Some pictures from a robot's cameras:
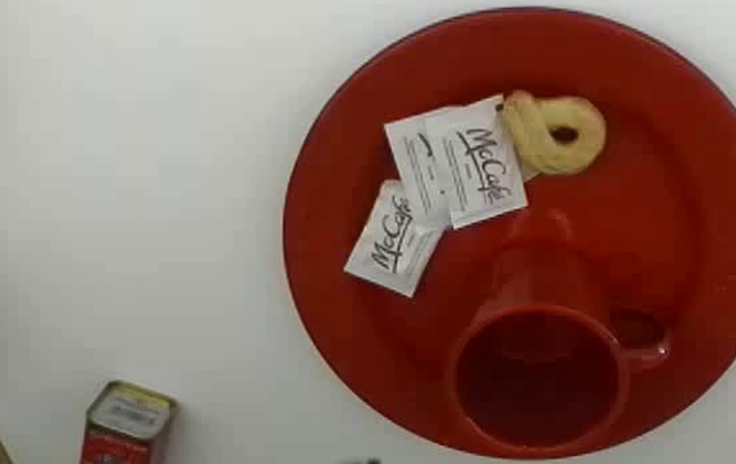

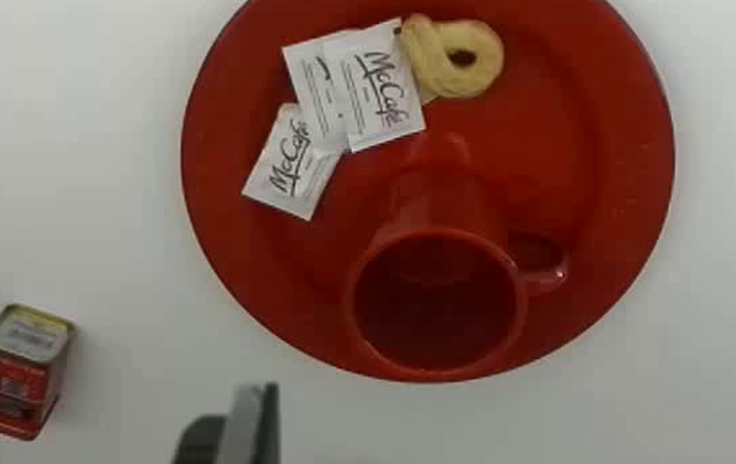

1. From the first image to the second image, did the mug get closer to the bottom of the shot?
no
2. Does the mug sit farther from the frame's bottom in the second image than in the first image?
yes
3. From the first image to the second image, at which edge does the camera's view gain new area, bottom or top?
bottom
